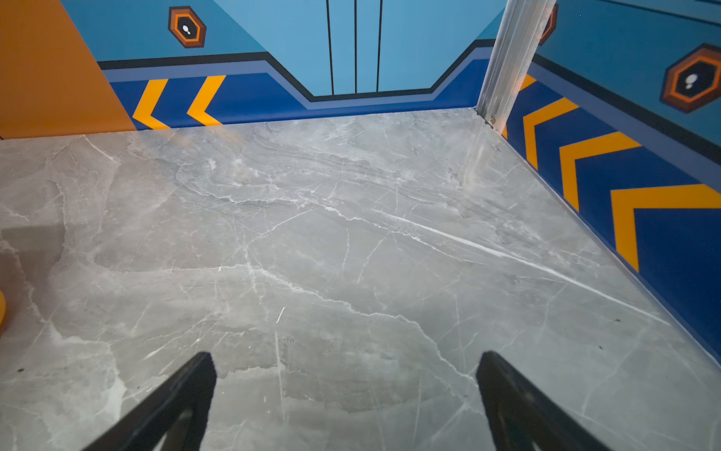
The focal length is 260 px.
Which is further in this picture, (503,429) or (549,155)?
(549,155)

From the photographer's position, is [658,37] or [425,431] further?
[658,37]

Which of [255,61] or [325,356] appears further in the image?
[255,61]

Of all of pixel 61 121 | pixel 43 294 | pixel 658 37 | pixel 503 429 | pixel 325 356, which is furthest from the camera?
pixel 61 121

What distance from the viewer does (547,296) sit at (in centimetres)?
20.5

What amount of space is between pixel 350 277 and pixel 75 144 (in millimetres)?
434

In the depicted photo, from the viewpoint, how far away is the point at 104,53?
1.100 feet

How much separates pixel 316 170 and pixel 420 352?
212 mm

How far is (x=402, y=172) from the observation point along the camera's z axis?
1.001 ft

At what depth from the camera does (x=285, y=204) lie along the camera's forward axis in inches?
10.64

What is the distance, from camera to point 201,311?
195 millimetres

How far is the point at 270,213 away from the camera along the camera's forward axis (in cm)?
26.2

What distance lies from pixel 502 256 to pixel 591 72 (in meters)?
0.240

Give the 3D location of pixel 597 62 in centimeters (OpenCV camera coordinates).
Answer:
(25.8, -16.6, 28.7)

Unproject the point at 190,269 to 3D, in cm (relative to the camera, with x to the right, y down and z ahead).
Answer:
(-14.5, 3.5, 21.8)

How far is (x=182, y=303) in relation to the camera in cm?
19.8

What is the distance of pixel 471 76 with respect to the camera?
427 millimetres

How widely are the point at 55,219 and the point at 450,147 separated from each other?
1.462 feet

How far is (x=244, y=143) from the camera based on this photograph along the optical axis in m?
0.346

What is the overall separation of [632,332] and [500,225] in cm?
10.9

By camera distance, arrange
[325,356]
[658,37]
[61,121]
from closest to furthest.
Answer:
[325,356], [658,37], [61,121]

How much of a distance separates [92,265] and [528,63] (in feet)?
1.838

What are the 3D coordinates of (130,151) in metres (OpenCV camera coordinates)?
(-0.308, -0.093, 0.334)
